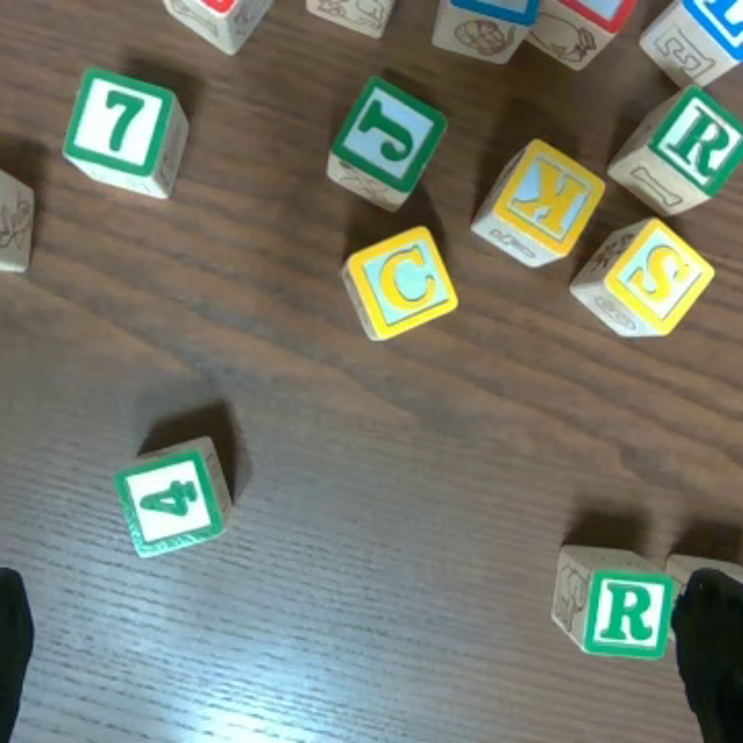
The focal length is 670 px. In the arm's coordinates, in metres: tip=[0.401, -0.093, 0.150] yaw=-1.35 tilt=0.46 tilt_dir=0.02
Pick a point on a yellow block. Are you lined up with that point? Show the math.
Yellow block: pixel (661, 275)
Where the gripper would land: (302, 460)
Offset right in the image ≈ 0.121 m
Offset up in the image ≈ 0.067 m
Image right, in the arm's axes = (cos(yaw), sin(yaw)) = (cos(-1.35), sin(-1.35)) = (0.219, -0.976)
Image up, in the arm's axes = (-sin(yaw), cos(yaw)) = (0.976, 0.219)
Move = offset right × image right + offset up × image up = 0.121 × (0.219, -0.976) + 0.067 × (0.976, 0.219) = (0.092, -0.103) m
Target = tip + move = (0.401, -0.093) + (0.092, -0.103) = (0.493, -0.196) m
Distance to move = √(0.092² + (-0.103)²) = 0.138 m
Lined up (within 0.02 m)? 0.138 ≥ 0.02, so no
